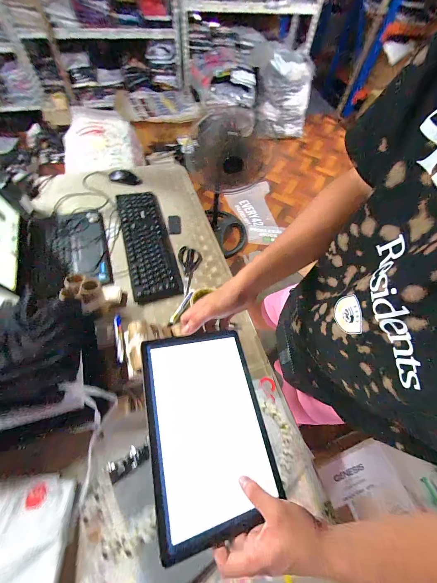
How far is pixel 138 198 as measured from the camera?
2.883ft

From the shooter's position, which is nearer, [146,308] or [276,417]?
[276,417]

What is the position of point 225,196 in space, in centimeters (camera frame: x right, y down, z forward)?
(6.3, -82.1, 205.7)

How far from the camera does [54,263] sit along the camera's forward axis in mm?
711

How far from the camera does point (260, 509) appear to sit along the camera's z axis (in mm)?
264

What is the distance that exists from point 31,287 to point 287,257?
0.671 m

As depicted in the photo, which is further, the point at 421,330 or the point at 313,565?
the point at 313,565

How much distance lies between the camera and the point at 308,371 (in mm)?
482

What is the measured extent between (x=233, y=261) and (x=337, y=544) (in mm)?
1663

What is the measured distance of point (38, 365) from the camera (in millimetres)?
417

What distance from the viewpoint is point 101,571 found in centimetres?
40.5

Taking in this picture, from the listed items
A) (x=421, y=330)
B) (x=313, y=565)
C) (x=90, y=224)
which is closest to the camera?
(x=421, y=330)

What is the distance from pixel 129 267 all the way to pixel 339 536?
0.692m

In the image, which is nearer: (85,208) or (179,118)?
(85,208)

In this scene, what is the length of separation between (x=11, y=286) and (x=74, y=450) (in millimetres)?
426

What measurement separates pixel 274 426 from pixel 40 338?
0.507 meters

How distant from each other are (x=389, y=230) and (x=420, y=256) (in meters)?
0.053

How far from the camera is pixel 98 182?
0.905 meters

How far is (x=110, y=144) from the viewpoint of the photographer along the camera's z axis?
46.92 inches

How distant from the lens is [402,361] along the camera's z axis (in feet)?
0.737

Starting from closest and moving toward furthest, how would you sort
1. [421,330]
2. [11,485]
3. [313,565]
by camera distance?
[421,330]
[313,565]
[11,485]

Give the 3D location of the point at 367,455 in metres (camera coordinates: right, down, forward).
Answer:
(0.380, 0.418, 0.606)

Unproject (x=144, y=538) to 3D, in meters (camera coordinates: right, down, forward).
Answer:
(-0.130, 0.431, 0.416)
